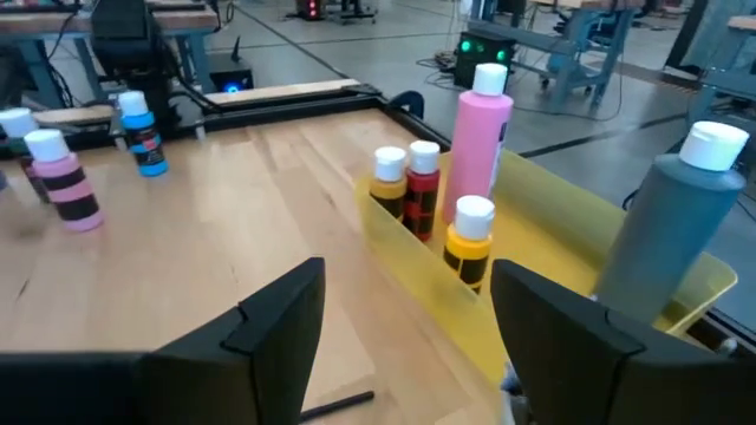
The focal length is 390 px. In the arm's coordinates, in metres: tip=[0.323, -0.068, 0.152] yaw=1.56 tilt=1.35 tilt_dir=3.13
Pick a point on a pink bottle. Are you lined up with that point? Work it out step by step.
Pink bottle: pixel (478, 141)
Going straight down, the gripper lands: below the picture
Offset right in the picture ≈ 0.084 m
Offset up in the picture ≈ 0.253 m
Picture right, in the arm's axes = (cos(yaw), sin(yaw)) = (cos(1.56), sin(1.56)) = (0.011, 1.000)
Picture up, in the arm's axes = (-sin(yaw), cos(yaw)) = (-1.000, 0.011)
Move = offset right · picture right + offset up · picture up = 0.084 · (0.011, 1.000) + 0.253 · (-1.000, 0.011) = (-0.252, 0.087) m
Target = tip + move = (0.323, -0.068) + (-0.252, 0.087) = (0.071, 0.019) m
Length of the move = √((-0.252)² + 0.087²) = 0.267 m
Lined up (within 0.02 m)? 0.267 ≥ 0.02, so no
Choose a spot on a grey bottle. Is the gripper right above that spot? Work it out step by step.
Grey bottle: pixel (672, 241)
Going straight down, the gripper lands: below the picture
Offset right in the picture ≈ 0.188 m
Offset up in the picture ≈ 0.121 m
Picture right, in the arm's axes = (cos(yaw), sin(yaw)) = (cos(1.56), sin(1.56)) = (0.011, 1.000)
Picture up, in the arm's axes = (-sin(yaw), cos(yaw)) = (-1.000, 0.011)
Move = offset right · picture right + offset up · picture up = 0.188 · (0.011, 1.000) + 0.121 · (-1.000, 0.011) = (-0.119, 0.189) m
Target = tip + move = (0.323, -0.068) + (-0.119, 0.189) = (0.204, 0.121) m
Length of the move = √((-0.119)² + 0.189²) = 0.223 m
Lined up (within 0.02 m)? 0.223 ≥ 0.02, so no
